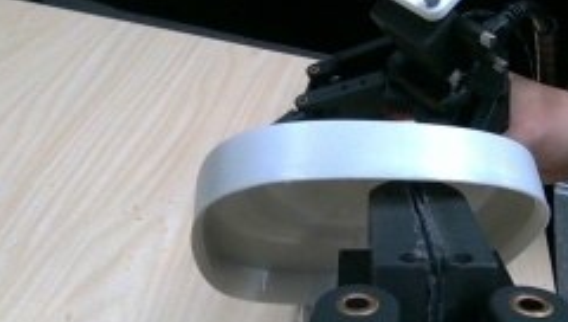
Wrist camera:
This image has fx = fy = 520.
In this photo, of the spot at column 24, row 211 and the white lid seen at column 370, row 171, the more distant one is the spot at column 24, row 211.
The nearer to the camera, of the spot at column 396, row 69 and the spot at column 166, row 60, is the spot at column 396, row 69.
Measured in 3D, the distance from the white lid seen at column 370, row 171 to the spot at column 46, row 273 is 0.233 m.
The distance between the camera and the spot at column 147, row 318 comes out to 0.265 m.
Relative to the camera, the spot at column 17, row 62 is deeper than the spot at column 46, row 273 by 0.151 m.
